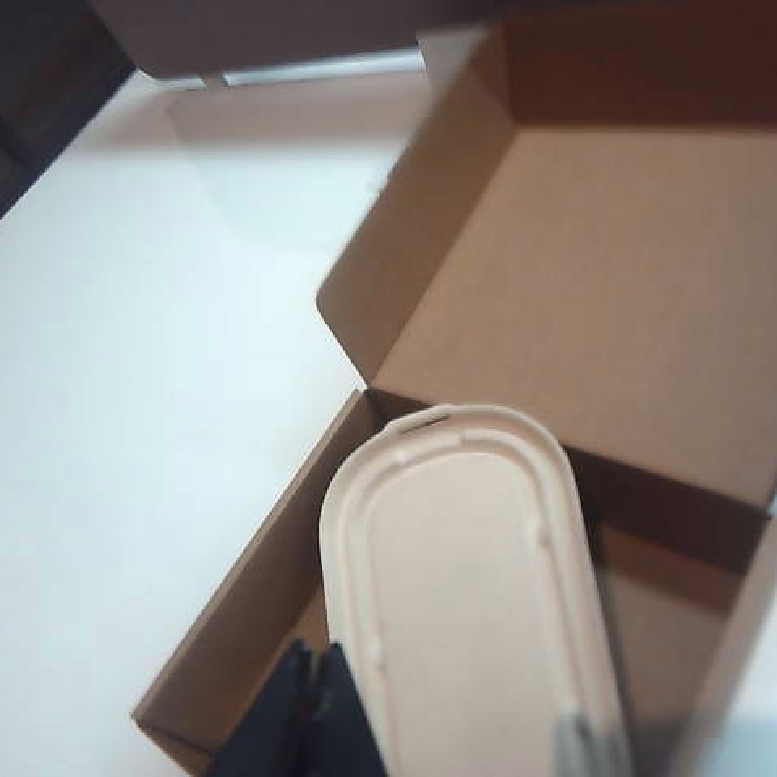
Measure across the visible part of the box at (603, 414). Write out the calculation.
Real size ≈ 20.8 cm
Edge pixels: (320, 290), (774, 489)
Size in pixels = sqrt((774 - 320)^2 + (489 - 290)^2) = 496 px
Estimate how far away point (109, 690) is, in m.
0.414
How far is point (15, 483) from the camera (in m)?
0.561
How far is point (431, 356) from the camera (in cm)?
37.1
